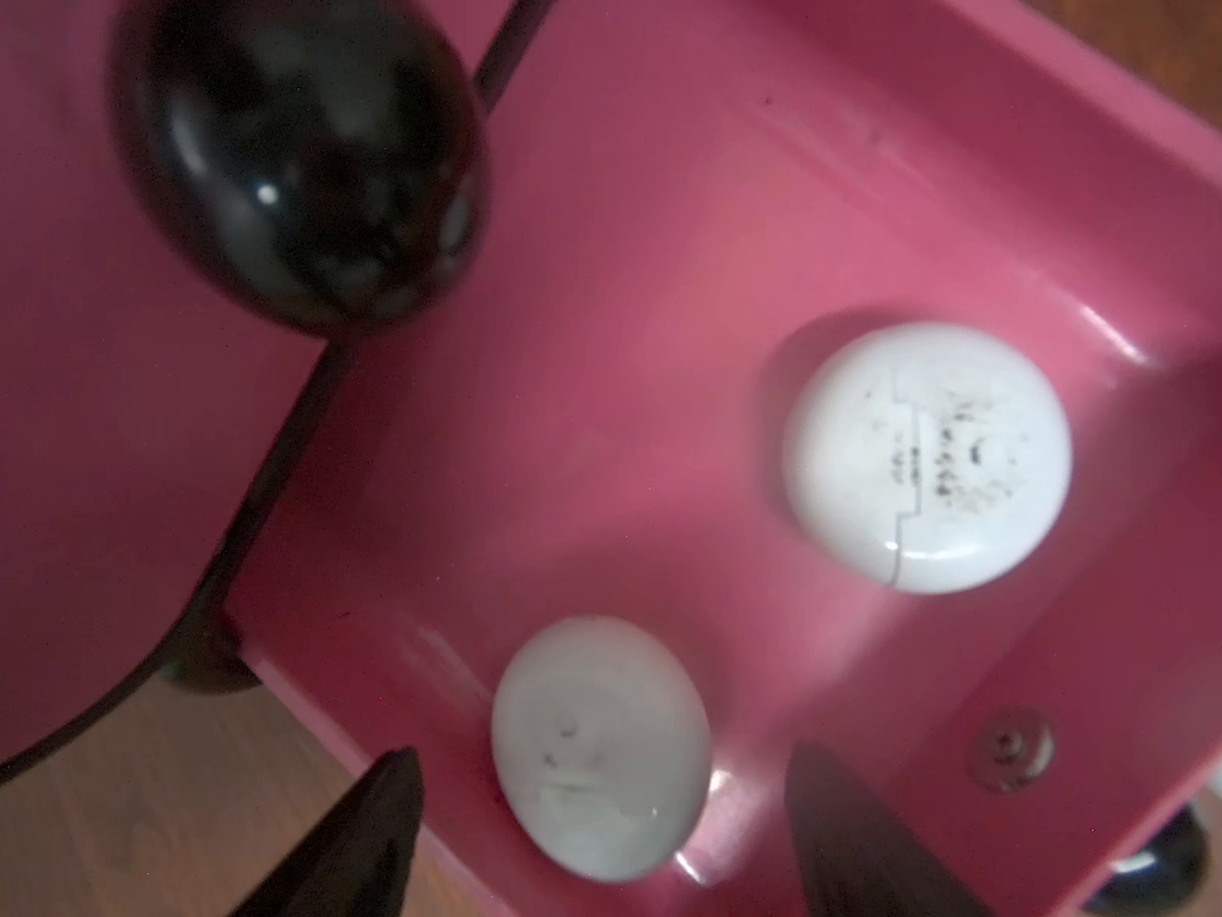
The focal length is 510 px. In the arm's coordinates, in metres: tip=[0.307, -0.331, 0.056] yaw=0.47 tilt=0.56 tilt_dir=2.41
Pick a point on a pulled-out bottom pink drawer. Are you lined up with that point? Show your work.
Pulled-out bottom pink drawer: pixel (680, 239)
Going straight down, the gripper lands at: (621, 733)
Gap right in the picture ~ 0.012 m
Gap up in the picture ~ 0.106 m
Picture right, in the arm's axes = (cos(yaw), sin(yaw)) = (cos(0.47), sin(0.47)) = (0.892, 0.453)
Picture up, in the arm's axes = (-sin(yaw), cos(yaw)) = (-0.453, 0.892)
Move = gap right * picture right + gap up * picture up = 0.012 * (0.892, 0.453) + 0.106 * (-0.453, 0.892) = (-0.037, 0.100) m
New position = tip + move = (0.307, -0.331) + (-0.037, 0.100) = (0.270, -0.231) m
Distance to move = sqrt((-0.037)**2 + 0.100**2) = 0.107 m
Lined up (within 0.02 m)? 0.107 >= 0.02, so no
